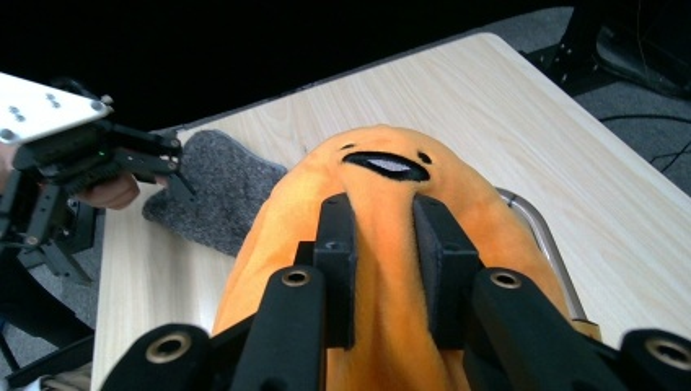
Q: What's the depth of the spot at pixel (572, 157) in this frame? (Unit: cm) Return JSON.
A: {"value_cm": 39.7}
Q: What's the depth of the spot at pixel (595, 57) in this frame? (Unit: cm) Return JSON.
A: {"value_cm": 141.1}
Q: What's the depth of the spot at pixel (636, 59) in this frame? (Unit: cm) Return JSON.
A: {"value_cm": 136.2}
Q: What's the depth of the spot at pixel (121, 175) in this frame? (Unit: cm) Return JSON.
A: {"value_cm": 32.3}
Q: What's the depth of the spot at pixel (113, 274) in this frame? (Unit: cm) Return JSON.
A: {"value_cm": 38.9}
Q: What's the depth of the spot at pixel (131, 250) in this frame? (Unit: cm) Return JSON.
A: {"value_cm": 40.5}
